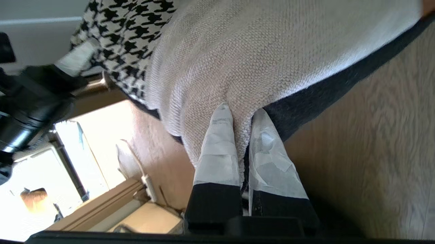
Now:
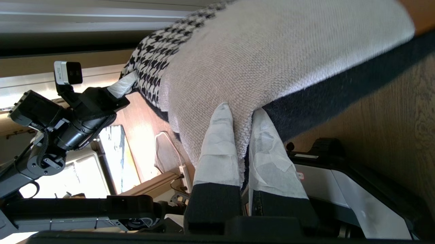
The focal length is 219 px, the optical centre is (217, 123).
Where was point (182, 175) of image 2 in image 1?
[145, 186]
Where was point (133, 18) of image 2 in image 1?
hidden
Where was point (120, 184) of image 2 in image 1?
[84, 178]
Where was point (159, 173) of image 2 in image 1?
[124, 178]
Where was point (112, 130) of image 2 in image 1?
[69, 126]
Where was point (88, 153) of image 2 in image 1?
[44, 147]
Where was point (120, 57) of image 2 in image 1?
hidden
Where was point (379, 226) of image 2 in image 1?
out of view
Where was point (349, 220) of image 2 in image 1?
out of view
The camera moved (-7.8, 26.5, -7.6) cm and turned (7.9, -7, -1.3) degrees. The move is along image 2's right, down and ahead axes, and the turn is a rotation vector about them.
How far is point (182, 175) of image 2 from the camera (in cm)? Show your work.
In image 1: (145, 186)
Lens distortion: small
With the camera's turn undone = (145, 186) rotated by (-7.9, 7, 1.3) degrees = (169, 216)
Disparity in y = 216 - 175 = 41 px
Pixels from centre = 216 - 123 = 93 px
Depth = (focal length · move down - pixels from centre · move ahead) / disparity = (219 · 26.5 - 93 · (-7.6)) / 41 = (5803.5 - (-706.8)) / 41 = 6510.3 / 41 = 158.8 cm
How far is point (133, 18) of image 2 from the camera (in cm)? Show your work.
In image 1: hidden, so can't triangulate
Depth by eye ≈ 63.8 cm
